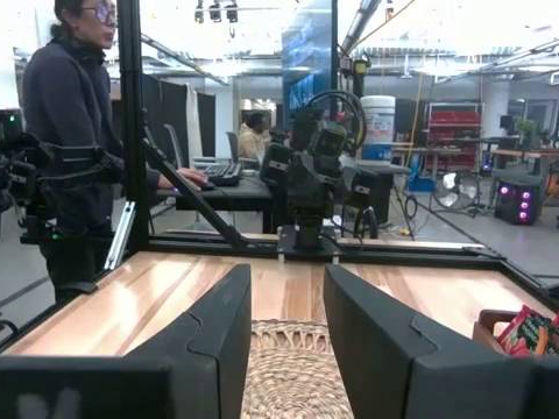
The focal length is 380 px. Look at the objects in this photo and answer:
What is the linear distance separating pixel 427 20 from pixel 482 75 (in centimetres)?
97.9

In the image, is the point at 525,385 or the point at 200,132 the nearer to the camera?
the point at 525,385

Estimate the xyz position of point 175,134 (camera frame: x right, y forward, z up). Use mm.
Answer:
(-1004, 3573, 720)

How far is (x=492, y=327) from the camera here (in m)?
0.436

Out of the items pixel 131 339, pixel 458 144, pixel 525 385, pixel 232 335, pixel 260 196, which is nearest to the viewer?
pixel 525 385

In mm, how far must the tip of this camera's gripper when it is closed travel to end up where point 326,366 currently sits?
347

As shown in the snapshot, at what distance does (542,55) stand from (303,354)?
5759 millimetres

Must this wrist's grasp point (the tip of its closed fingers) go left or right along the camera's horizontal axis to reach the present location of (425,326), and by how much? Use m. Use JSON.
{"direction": "right", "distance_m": 0.024}

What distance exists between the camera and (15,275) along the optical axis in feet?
8.338

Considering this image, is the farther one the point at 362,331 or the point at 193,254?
the point at 193,254

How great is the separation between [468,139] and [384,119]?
13.941ft

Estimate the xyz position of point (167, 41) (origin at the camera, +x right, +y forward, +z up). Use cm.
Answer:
(-132.4, 435.3, 197.6)

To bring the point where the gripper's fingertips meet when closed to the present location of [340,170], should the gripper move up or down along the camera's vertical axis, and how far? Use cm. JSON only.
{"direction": "up", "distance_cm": 7.9}

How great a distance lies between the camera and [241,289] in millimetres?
87

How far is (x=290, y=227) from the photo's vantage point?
0.859 metres

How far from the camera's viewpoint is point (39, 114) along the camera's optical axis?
33.66 inches

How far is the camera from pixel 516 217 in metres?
4.167

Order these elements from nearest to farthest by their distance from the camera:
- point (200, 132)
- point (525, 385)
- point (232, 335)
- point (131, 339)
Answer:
point (525, 385) → point (232, 335) → point (131, 339) → point (200, 132)

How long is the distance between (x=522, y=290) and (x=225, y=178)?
850 millimetres

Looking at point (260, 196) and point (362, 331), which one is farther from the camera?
point (260, 196)

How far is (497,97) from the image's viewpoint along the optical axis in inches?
193.32

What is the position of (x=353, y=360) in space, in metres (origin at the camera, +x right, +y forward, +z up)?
(0.016, 0.084, -0.033)

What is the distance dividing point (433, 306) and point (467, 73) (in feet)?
16.666

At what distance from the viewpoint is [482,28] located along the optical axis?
15.428 feet

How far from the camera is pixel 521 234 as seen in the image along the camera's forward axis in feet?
12.727

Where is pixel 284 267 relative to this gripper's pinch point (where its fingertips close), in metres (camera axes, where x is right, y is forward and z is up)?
(0.006, 0.608, -0.090)

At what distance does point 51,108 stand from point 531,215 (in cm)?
456.7
